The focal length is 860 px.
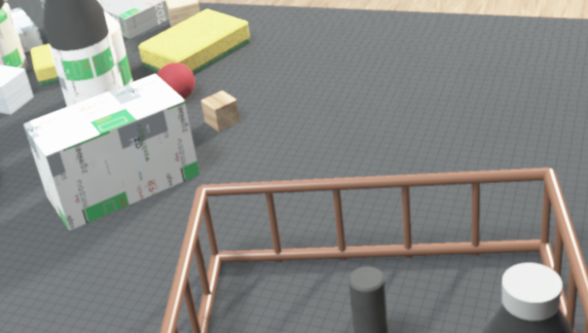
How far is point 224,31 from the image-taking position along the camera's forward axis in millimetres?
1006

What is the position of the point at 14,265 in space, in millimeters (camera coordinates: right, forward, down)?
(-242, 737, 86)

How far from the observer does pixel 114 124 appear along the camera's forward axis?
0.748 meters

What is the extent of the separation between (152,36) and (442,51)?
36.7 centimetres

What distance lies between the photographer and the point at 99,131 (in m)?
0.743

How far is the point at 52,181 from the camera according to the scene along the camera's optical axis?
29.15 inches

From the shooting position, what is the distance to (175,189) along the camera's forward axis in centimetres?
80.4

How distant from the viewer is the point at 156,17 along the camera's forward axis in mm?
1103

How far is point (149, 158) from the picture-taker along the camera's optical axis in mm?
779

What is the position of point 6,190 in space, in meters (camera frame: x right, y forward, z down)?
(-0.282, 0.833, 0.024)

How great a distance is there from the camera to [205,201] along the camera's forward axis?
65.7 cm

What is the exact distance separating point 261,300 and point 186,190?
171 millimetres

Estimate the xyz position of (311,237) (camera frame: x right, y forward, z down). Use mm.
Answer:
(15, 726, 60)

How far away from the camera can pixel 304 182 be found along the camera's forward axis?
0.657 m

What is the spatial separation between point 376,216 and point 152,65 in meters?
0.386
